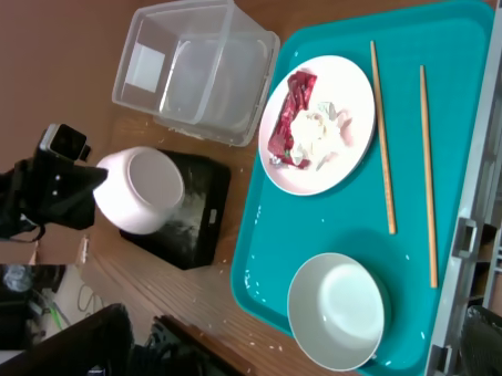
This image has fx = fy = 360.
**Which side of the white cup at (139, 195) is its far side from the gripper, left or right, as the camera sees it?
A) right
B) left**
B

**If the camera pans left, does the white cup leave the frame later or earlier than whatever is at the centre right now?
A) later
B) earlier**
A

